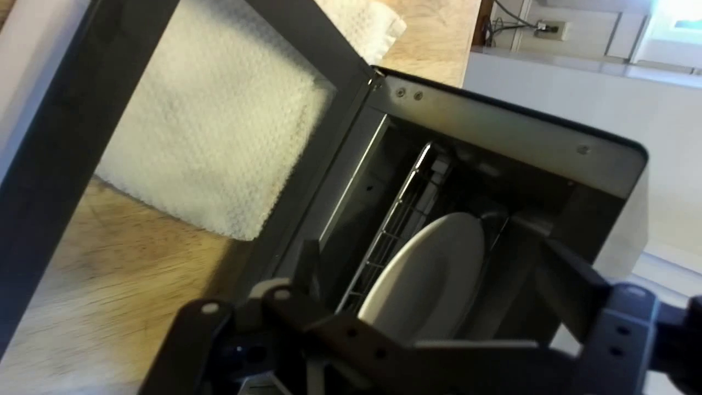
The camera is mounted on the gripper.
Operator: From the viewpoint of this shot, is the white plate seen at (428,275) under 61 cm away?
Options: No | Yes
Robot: Yes
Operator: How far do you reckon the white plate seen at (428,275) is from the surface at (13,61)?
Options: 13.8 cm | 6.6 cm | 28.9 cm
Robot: 28.9 cm
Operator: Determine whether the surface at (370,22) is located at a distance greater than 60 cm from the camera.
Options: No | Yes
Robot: No
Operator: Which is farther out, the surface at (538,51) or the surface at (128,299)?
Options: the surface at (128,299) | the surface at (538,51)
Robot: the surface at (538,51)
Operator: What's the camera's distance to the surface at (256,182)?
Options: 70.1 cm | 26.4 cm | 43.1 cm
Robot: 26.4 cm
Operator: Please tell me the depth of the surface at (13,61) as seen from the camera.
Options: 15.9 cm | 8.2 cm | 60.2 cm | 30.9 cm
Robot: 15.9 cm
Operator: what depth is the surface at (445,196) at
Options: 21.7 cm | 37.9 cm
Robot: 37.9 cm
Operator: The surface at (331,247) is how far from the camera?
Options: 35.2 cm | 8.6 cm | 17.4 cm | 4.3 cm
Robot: 35.2 cm
